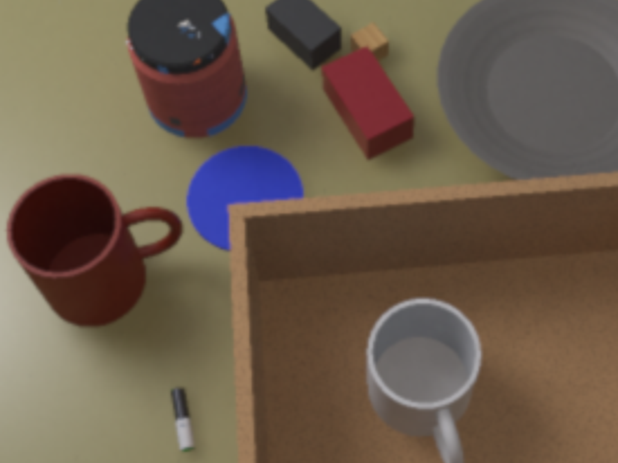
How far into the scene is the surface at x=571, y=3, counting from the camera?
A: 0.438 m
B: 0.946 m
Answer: B: 0.946 m
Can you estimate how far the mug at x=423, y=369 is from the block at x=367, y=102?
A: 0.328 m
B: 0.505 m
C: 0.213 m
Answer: C: 0.213 m
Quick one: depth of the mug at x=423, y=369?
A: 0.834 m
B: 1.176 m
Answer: A: 0.834 m
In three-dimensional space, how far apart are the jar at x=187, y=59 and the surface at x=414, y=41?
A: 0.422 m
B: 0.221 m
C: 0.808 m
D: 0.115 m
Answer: B: 0.221 m
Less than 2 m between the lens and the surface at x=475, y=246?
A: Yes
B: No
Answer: A: Yes
